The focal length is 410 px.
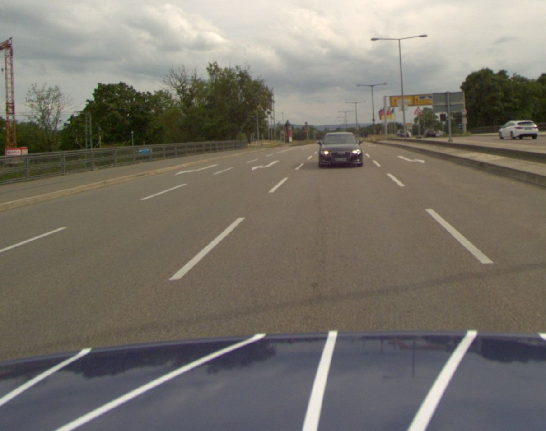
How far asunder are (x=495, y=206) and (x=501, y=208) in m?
0.27

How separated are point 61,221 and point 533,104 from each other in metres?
80.7

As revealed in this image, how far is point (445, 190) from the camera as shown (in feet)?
32.8

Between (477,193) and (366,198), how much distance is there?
2.67 m

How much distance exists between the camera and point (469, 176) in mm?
12388

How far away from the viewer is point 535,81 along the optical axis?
67.2m

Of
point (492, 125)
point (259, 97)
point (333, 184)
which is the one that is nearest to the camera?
point (333, 184)

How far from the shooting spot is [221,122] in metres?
47.8

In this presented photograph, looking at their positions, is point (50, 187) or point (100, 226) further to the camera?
point (50, 187)

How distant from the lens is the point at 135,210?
1046 cm

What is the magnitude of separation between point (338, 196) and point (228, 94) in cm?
3984

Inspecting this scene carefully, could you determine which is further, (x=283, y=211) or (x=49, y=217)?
(x=49, y=217)

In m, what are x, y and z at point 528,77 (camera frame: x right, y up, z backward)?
(47.82, 24.96, -67.55)

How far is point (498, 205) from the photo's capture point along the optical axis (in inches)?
312

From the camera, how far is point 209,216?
8.82m

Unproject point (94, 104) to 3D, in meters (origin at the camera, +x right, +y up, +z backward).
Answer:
(-29.05, 18.67, -70.90)

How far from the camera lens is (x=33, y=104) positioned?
70962 millimetres

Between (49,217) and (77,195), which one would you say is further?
(77,195)

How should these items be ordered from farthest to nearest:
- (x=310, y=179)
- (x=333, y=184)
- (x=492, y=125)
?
(x=492, y=125), (x=310, y=179), (x=333, y=184)

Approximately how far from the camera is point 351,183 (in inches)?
492

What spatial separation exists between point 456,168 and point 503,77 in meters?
62.5

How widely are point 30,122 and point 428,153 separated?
67926mm

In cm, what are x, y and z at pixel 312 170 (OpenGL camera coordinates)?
(164, 180, -1642)
